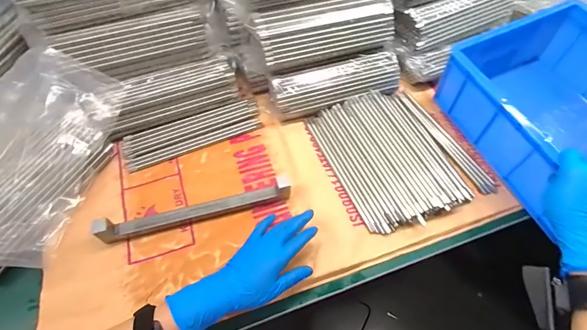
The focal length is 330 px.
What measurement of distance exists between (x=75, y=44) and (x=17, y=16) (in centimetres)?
13.5

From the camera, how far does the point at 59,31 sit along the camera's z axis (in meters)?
0.482

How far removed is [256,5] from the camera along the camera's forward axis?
509 mm

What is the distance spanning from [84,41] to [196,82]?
0.169 metres

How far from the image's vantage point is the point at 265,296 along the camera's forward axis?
1.279ft

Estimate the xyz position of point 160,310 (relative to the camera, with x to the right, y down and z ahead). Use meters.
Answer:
(-0.152, 0.165, 0.372)

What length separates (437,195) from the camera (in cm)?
50.0

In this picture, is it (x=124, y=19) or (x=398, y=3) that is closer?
(x=124, y=19)

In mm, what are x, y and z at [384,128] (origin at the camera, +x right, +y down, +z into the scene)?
(161, -65, 579)

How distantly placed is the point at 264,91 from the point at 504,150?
42.5 cm

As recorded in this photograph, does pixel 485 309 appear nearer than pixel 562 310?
No

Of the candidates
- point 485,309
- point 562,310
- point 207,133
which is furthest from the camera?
point 485,309

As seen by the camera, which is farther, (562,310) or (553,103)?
(553,103)

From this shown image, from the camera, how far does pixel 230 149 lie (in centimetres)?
56.3

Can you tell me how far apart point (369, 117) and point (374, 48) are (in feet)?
0.431

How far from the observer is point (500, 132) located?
52.3 cm

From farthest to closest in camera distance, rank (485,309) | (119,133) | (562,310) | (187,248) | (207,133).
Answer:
(485,309)
(207,133)
(119,133)
(187,248)
(562,310)

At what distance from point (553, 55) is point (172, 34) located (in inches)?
27.54

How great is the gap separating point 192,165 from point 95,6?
270 mm

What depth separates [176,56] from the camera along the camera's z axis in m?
0.561

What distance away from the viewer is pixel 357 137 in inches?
22.47

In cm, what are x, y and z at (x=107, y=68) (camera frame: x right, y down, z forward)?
(-29.3, -15.2, 51.4)

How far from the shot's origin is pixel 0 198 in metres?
0.420
